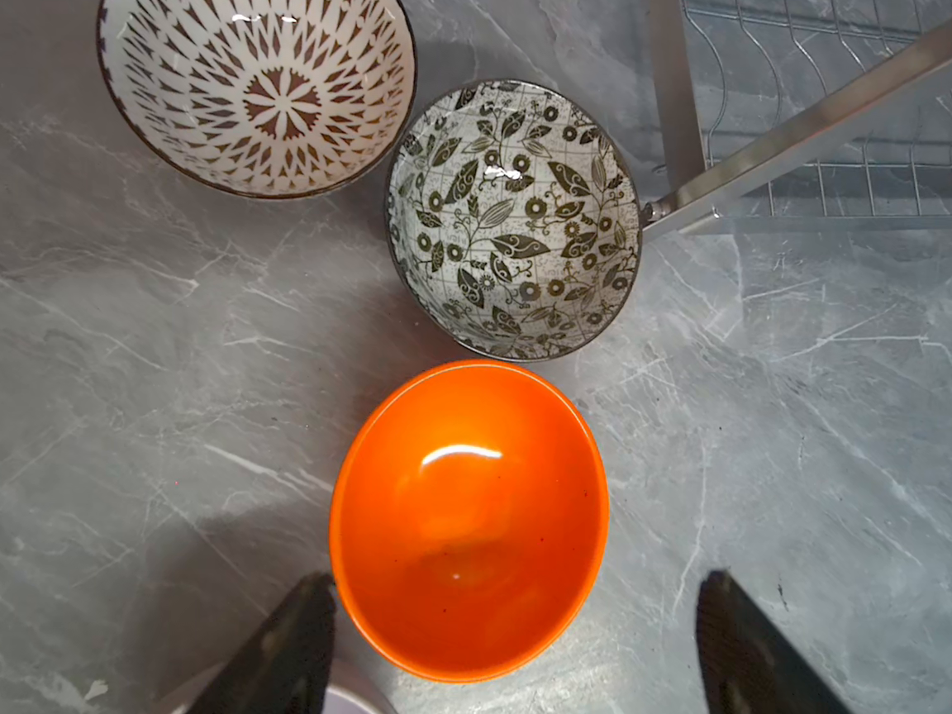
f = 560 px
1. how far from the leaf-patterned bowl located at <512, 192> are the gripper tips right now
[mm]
215
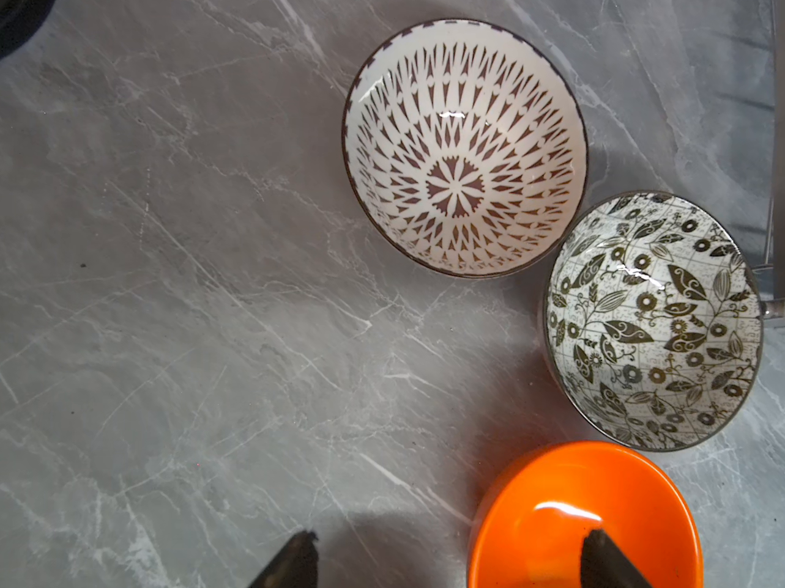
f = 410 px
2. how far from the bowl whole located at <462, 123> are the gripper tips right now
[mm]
201
